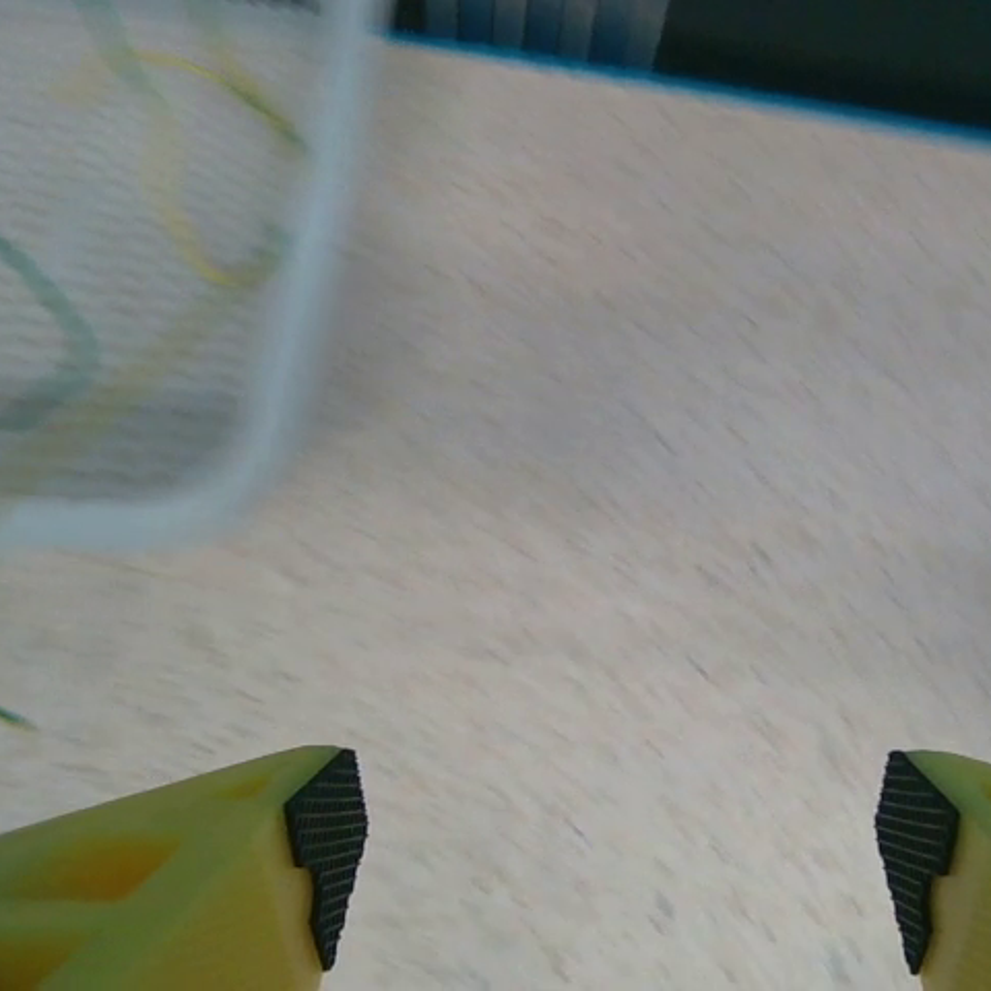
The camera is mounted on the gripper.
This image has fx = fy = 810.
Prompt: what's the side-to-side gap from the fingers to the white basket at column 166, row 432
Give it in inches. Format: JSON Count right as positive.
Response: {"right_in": -7.1}

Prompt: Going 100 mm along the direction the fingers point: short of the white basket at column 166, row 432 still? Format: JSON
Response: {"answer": true}

